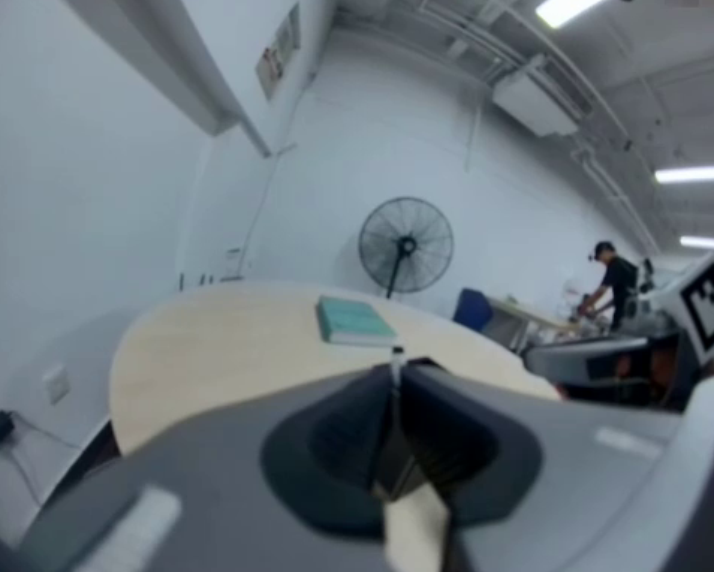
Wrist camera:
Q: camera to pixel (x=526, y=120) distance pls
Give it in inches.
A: 64.4 in
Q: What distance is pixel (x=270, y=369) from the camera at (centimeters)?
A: 36.2 cm
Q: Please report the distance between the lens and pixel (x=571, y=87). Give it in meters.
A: 1.001 m
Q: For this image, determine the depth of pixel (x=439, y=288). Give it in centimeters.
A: 216.5 cm
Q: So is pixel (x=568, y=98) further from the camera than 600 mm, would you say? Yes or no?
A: Yes
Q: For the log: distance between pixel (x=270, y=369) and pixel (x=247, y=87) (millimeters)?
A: 1229 mm
